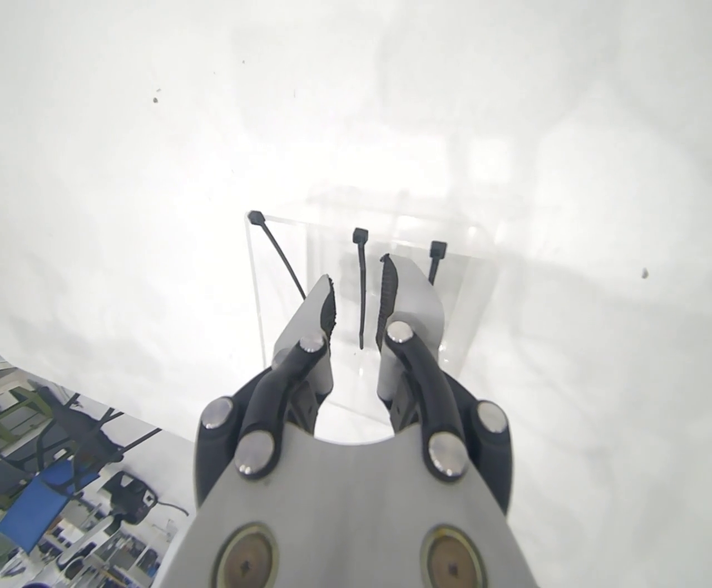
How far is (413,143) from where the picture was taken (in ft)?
0.35

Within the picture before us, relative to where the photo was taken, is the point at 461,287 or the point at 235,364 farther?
the point at 235,364

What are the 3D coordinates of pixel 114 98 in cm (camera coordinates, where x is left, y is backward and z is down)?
(14.1, -14.1, -10.4)

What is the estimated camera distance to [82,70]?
0.460 ft

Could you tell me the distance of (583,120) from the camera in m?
0.09

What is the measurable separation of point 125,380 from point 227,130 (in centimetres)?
35.2

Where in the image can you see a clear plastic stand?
[260,290]

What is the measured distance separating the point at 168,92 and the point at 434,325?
17.6 centimetres

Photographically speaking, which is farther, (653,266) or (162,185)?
(162,185)

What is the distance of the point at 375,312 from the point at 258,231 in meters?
0.09

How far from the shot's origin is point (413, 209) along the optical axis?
117 millimetres

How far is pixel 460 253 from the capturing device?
0.12 m

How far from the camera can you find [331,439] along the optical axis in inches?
8.58

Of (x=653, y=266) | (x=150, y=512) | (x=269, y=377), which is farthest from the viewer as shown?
(x=150, y=512)

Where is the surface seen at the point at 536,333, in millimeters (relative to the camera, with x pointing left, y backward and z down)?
(-87, -123, 26)

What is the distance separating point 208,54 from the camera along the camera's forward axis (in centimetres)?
11.5

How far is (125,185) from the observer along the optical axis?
0.17m

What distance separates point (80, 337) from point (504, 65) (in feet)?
1.51
